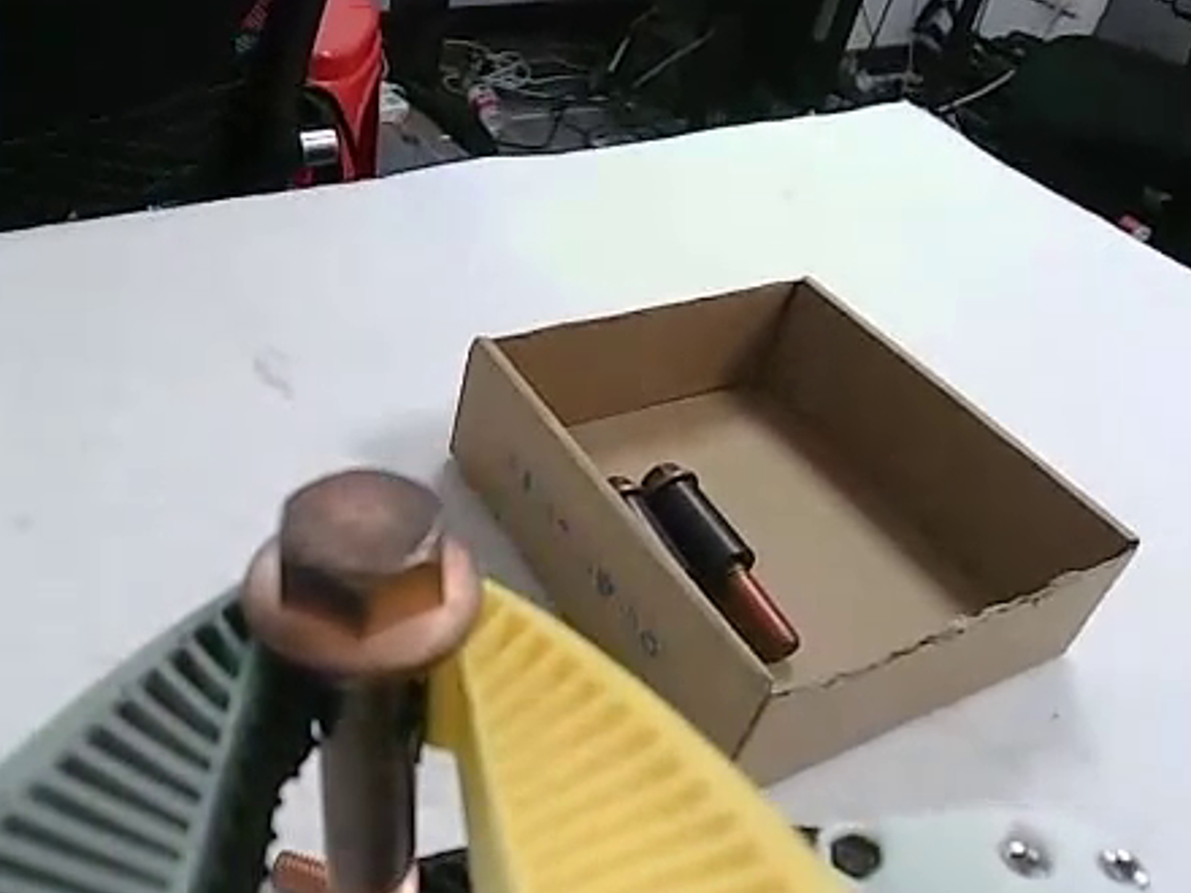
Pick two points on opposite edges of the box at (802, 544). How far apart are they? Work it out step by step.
Real size ≈ 17.1 cm
Opposite edges: (539, 333), (981, 687)
Apparent size = √((981 − 539)² + (687 − 333)²) = 566 px
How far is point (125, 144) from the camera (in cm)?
76.3
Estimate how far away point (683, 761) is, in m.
0.095
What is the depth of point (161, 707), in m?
0.098
